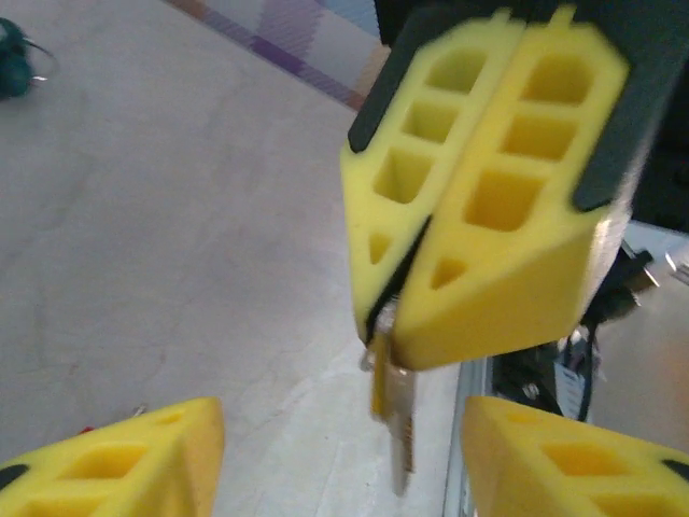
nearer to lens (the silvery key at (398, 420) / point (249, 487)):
silvery key at (398, 420)
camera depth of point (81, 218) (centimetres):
33.9
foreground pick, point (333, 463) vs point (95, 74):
point (333, 463)
